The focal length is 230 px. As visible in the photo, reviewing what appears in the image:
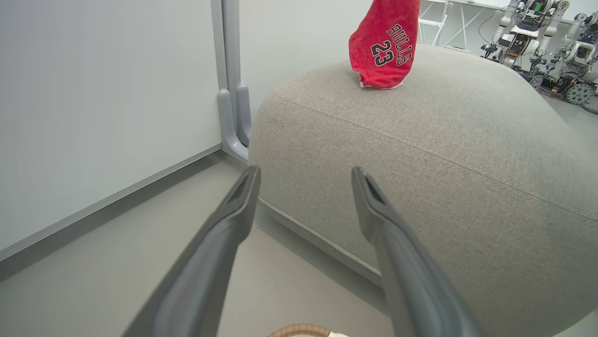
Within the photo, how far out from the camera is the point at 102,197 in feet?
1.511

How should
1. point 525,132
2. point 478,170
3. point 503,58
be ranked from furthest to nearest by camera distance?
point 503,58 → point 525,132 → point 478,170

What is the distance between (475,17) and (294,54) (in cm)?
273.7

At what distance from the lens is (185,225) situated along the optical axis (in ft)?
1.710

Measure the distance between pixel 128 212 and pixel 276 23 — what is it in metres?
0.644

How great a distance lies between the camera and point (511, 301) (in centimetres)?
26.2

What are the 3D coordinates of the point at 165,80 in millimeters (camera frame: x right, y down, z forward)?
(-284, -172, 474)

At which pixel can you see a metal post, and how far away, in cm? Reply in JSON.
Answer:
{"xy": [231, 93], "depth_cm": 63.6}

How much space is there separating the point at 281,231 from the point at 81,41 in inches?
20.04

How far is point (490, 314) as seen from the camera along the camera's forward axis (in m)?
0.283

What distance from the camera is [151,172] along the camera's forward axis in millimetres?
533

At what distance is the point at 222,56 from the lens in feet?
1.857

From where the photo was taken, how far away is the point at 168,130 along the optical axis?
1.729 ft

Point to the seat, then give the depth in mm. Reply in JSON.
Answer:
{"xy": [420, 155], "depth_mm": 283}

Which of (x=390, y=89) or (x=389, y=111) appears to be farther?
(x=390, y=89)

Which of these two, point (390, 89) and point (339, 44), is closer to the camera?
point (390, 89)

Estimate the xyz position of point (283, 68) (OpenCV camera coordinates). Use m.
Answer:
(-0.054, -0.319, 0.774)

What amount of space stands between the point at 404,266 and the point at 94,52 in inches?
20.33

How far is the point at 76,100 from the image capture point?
1.189ft
